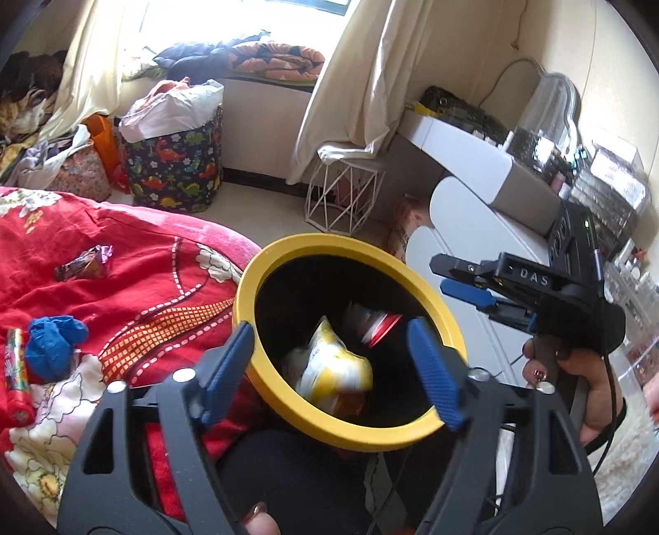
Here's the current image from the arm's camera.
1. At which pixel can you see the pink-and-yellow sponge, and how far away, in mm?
Pink-and-yellow sponge not visible.
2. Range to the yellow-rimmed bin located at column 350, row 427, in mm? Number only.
155
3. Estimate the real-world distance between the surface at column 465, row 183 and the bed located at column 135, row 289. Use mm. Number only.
770
